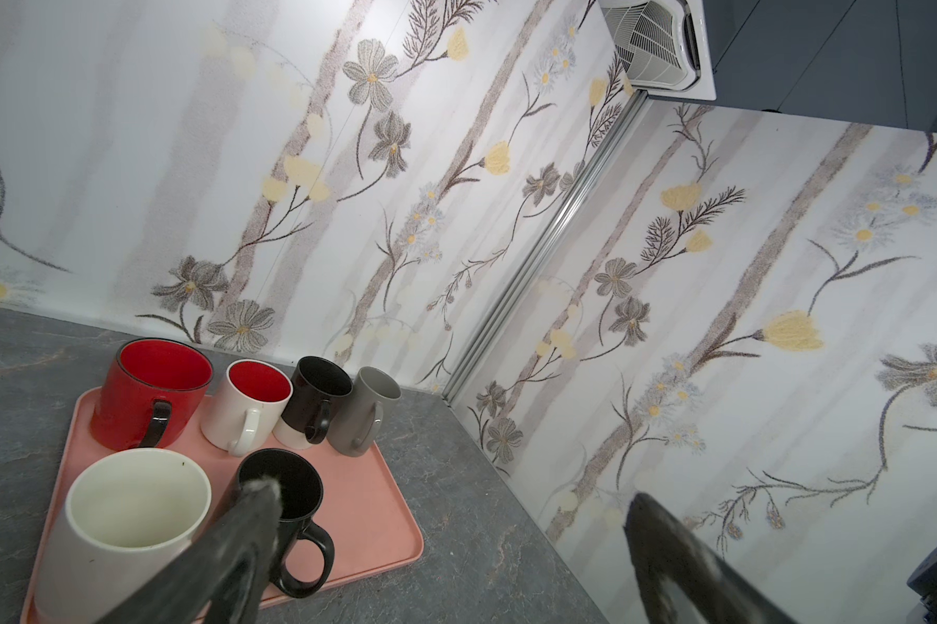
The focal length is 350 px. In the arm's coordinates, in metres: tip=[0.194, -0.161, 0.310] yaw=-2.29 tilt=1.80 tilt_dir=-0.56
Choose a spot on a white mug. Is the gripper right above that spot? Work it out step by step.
White mug: pixel (248, 403)
Where the gripper would land: below the image
Offset right in the image ≈ -0.132 m
Offset up in the image ≈ 0.314 m
Image right, in the arm's axes = (cos(yaw), sin(yaw)) = (cos(-2.29), sin(-2.29)) = (-0.659, -0.752)
Image up, in the arm's axes = (-sin(yaw), cos(yaw)) = (0.752, -0.659)
Move = offset right × image right + offset up × image up = -0.132 × (-0.659, -0.752) + 0.314 × (0.752, -0.659) = (0.323, -0.108) m
New position = tip + move = (0.194, -0.161) + (0.323, -0.108) = (0.517, -0.269) m
Length of the move = √(0.323² + (-0.108)²) = 0.341 m
Lined up (within 0.02 m)? 0.341 ≥ 0.02, so no
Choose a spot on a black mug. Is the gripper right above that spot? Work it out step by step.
Black mug: pixel (322, 400)
Where the gripper would land: below the image
Offset right in the image ≈ -0.063 m
Offset up in the image ≈ 0.373 m
Image right, in the arm's axes = (cos(yaw), sin(yaw)) = (cos(-2.29), sin(-2.29)) = (-0.659, -0.752)
Image up, in the arm's axes = (-sin(yaw), cos(yaw)) = (0.752, -0.659)
Move = offset right × image right + offset up × image up = -0.063 × (-0.659, -0.752) + 0.373 × (0.752, -0.659) = (0.322, -0.198) m
New position = tip + move = (0.194, -0.161) + (0.322, -0.198) = (0.516, -0.359) m
Length of the move = √(0.322² + (-0.198)²) = 0.378 m
Lined up (within 0.02 m)? 0.378 ≥ 0.02, so no
